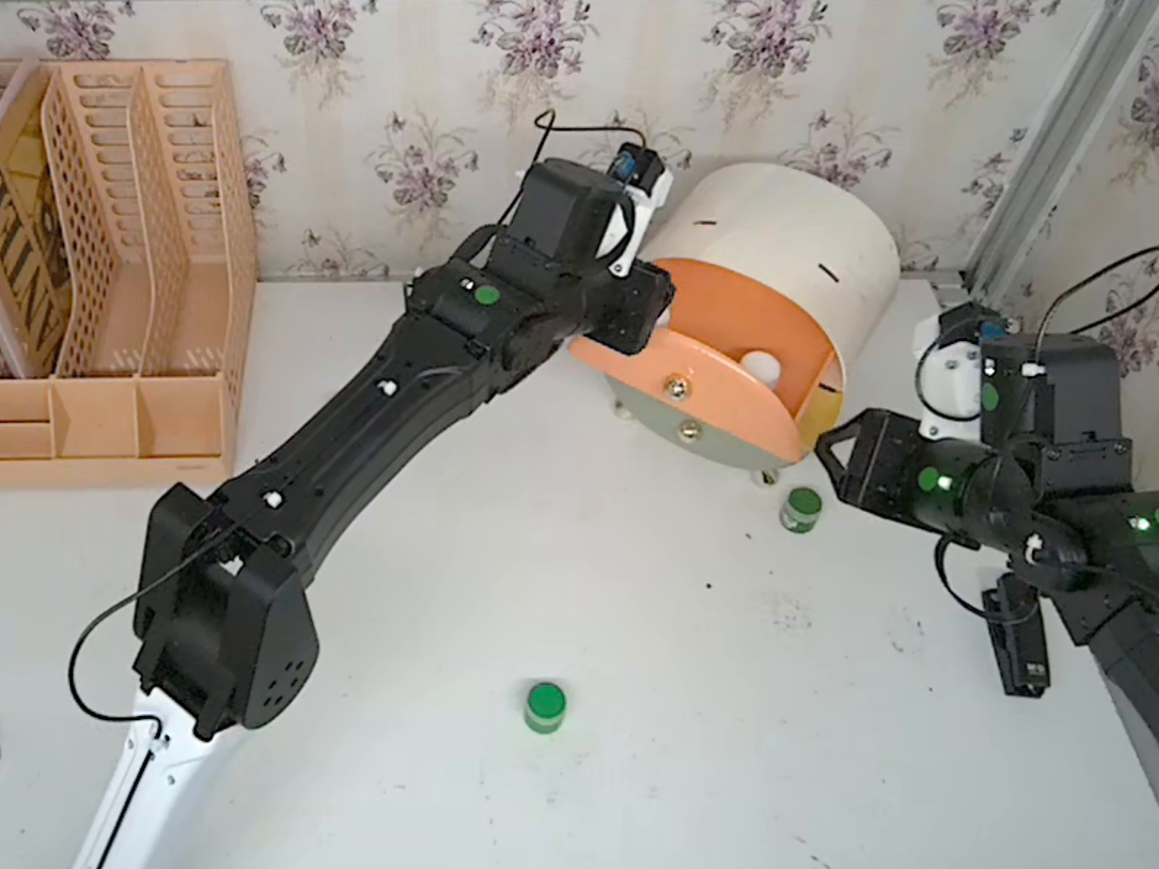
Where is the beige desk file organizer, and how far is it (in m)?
(114, 255), 1.217 m
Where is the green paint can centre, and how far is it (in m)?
(547, 700), 0.881 m
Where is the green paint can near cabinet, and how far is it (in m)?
(798, 515), 1.002 m
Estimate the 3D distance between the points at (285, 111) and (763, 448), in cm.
59.3
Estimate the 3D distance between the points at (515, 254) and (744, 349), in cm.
28.2
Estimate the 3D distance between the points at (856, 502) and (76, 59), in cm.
83.8
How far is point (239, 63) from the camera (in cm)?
107.3
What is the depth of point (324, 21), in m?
1.040
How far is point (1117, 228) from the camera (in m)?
1.051
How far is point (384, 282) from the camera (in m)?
1.265
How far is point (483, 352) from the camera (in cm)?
64.2
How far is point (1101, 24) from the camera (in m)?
1.021
